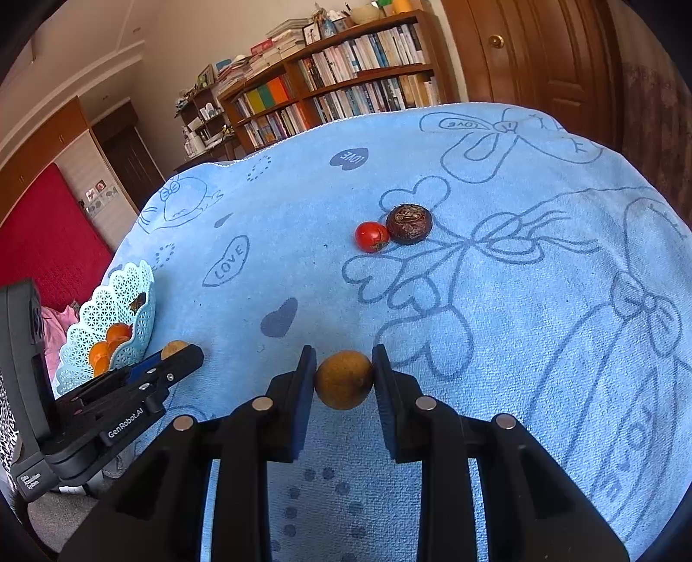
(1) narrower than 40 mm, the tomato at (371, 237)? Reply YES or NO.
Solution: YES
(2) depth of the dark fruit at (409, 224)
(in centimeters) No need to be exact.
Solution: Roughly 20 cm from the viewpoint.
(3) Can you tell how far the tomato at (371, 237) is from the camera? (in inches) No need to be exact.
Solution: Close to 8 in.
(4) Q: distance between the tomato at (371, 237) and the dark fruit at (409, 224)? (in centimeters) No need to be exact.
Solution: They're about 3 cm apart.
